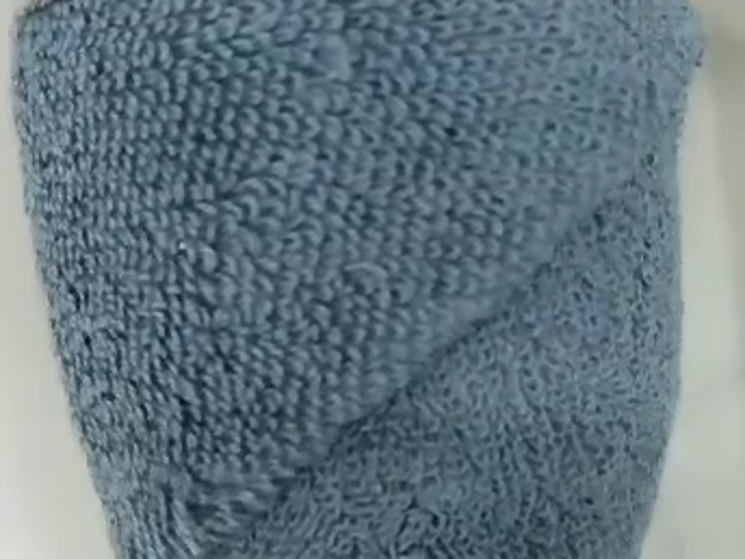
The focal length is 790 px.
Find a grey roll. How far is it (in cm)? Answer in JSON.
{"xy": [369, 319], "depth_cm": 7.4}
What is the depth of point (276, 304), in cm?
7.3
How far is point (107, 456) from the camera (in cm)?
8.1
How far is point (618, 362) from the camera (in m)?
0.084
